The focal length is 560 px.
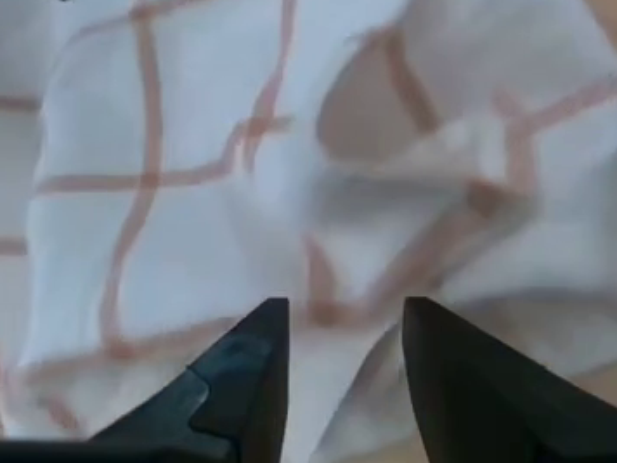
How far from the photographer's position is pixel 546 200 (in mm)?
123

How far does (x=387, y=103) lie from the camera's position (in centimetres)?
14.0

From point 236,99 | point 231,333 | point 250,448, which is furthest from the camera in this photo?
point 236,99

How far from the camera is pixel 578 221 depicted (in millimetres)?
120

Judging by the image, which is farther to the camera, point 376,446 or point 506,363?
point 376,446

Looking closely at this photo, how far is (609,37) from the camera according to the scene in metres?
0.132

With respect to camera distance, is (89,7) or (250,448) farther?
(89,7)

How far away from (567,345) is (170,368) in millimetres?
107

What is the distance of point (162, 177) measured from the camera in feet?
0.612

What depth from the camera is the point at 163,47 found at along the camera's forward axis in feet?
0.649

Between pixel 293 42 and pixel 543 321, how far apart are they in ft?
0.336

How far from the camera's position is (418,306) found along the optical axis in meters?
0.101

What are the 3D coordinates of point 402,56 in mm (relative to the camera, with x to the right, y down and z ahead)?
(24, -44, 141)

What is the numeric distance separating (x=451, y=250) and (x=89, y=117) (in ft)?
0.474

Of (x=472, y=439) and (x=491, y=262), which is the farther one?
(x=491, y=262)

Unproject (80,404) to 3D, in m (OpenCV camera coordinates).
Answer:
(-0.072, 0.055, 0.177)

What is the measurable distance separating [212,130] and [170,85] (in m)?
0.028

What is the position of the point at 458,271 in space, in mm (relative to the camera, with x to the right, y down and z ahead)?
(35, 9, 132)

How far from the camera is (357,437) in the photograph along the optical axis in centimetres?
14.7

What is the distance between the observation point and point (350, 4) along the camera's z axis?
0.154 meters

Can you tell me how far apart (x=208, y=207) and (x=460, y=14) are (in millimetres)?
89

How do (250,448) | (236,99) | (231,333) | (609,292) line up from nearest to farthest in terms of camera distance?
(250,448) → (231,333) → (609,292) → (236,99)
